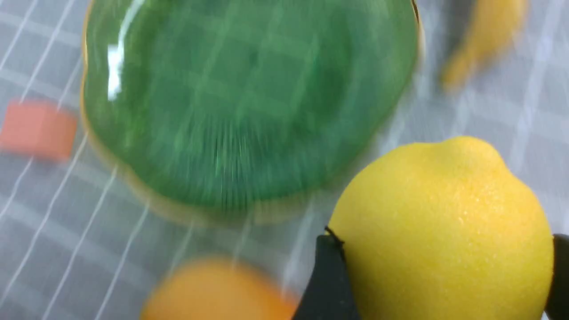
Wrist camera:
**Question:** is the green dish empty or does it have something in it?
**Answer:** Looks empty

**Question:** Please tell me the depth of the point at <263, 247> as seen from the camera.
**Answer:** 28 cm

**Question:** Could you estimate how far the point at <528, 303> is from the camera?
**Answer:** 9 cm

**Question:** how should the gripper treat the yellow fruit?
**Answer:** Hold gently, don't squeeze hard

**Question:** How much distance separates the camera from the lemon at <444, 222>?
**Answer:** 9 cm

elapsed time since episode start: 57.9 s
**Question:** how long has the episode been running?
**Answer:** 57.9 s

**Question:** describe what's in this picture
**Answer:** A gripper holds a yellow, lemon-like fruit beside a shiny green dish, with a blurry orange round object, a small reddish block and a yellow item on a gray grid-lined surface.

